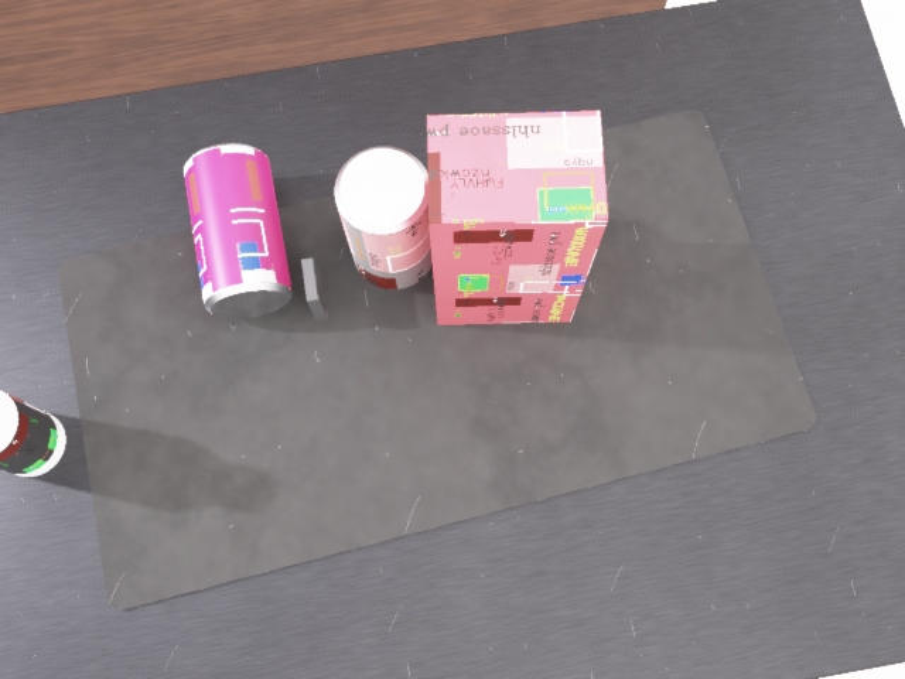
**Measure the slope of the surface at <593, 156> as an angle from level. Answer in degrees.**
About 0°

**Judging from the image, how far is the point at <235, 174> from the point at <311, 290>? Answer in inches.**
About 4.2 inches

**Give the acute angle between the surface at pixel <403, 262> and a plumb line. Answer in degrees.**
About 0°

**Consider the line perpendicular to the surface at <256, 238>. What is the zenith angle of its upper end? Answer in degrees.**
About 33°

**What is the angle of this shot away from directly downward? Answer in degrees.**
About 16°

